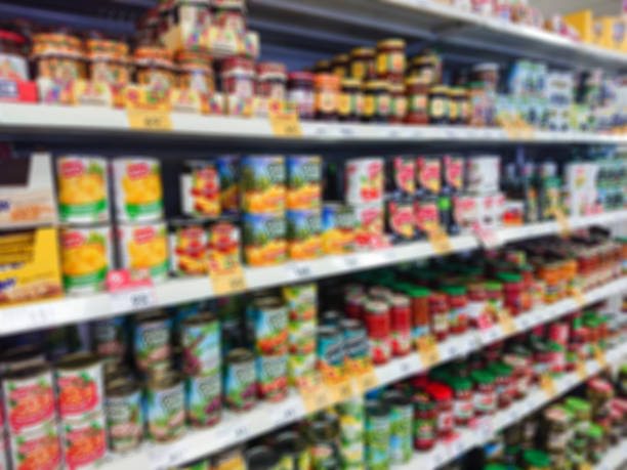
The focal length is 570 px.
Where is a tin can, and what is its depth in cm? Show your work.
Pixel: (124, 415)
Edge pixels: (122, 379), (125, 451)
Span in pixels = sqrt((125 - 122)**2 + (451 - 379)**2) = 72 px
Real span ~ 12.6 cm
Distance from the camera = focal length * real span / span in pixels = 570 * 12.6 / 72 = 99.8 cm
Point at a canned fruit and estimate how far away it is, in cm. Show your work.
Pixel: (85, 258)
Edge pixels: (81, 293), (89, 227)
Span in pixels = sqrt((89 - 81)**2 + (293 - 227)**2) = 66 px
Real span ~ 10.9 cm
Distance from the camera = focal length * real span / span in pixels = 570 * 10.9 / 66 = 94.1 cm
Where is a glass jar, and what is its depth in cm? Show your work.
Pixel: (302, 93)
Edge pixels: (297, 72), (307, 119)
Span in pixels = sqrt((307 - 297)**2 + (119 - 72)**2) = 48 px
Real span ~ 10.0 cm
Distance from the camera = focal length * real span / span in pixels = 570 * 10.0 / 48 = 118.8 cm
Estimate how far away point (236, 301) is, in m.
1.320
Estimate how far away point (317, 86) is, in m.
1.209
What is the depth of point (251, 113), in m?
1.078
